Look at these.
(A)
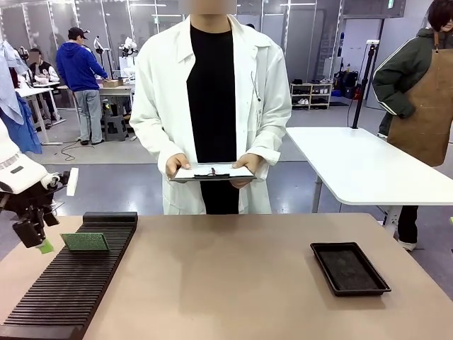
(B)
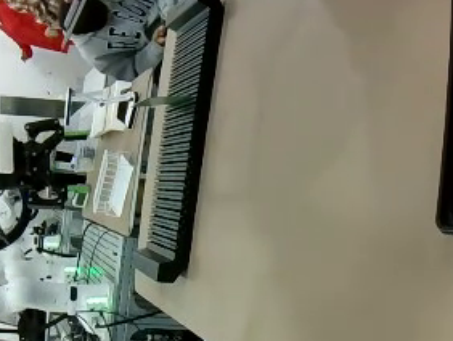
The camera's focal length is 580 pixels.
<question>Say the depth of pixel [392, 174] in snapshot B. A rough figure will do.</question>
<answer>47 cm</answer>
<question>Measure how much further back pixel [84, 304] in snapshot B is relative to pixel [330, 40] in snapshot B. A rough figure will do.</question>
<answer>145 cm</answer>
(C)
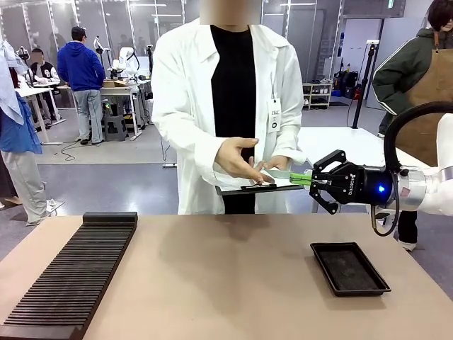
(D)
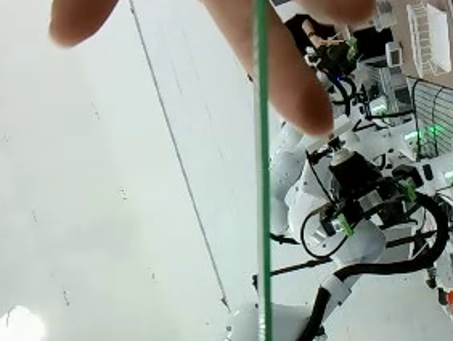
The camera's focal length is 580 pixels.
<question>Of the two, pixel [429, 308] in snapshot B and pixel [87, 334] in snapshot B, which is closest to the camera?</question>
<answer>pixel [429, 308] in snapshot B</answer>
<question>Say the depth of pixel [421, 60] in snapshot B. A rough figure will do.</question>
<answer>46 cm</answer>
